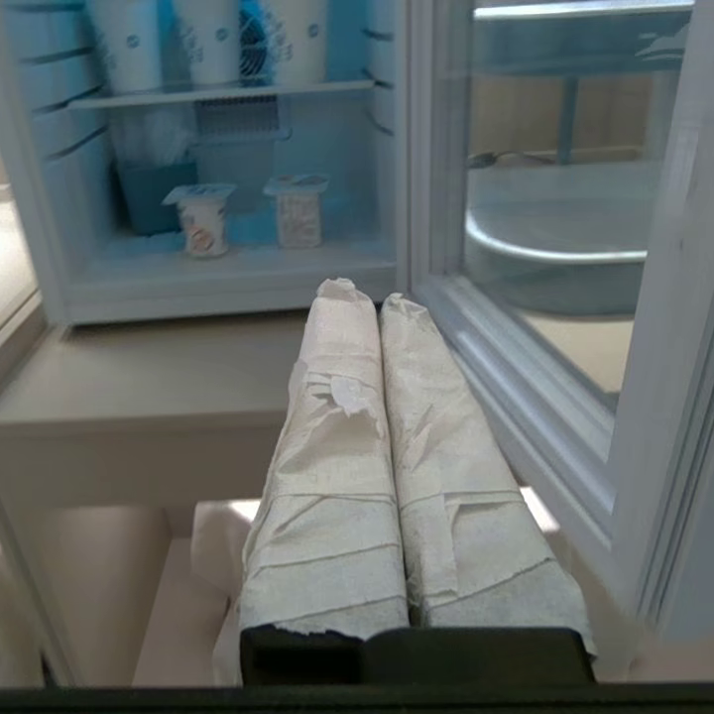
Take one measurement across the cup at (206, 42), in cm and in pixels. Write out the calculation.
True size ≈ 5.9 cm
Endpoints: (181, 43), (239, 41)
Size in pixels = √((239 - 181)² + (43 - 41)²) = 58 px
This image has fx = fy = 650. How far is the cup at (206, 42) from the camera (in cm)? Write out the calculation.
Distance from the camera = focal length × true size / size in pixels = 650 × 5.9 / 58 = 66.1 cm
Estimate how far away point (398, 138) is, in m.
0.52
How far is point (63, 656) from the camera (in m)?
0.68
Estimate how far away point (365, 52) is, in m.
0.64
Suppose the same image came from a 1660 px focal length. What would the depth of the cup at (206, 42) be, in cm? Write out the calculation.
Distance from the camera = focal length × true size / size in pixels = 1660 × 5.9 / 58 = 168.9 cm
